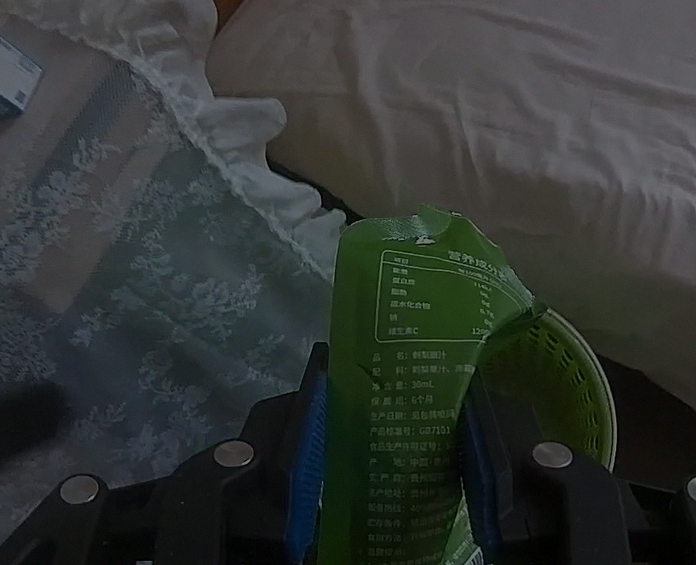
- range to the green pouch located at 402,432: 103 millimetres
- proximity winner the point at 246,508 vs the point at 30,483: The point at 246,508
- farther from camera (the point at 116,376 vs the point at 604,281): The point at 604,281
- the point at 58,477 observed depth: 378 millimetres
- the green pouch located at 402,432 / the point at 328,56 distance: 633 millimetres
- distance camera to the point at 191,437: 493 millimetres
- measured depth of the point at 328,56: 640 millimetres
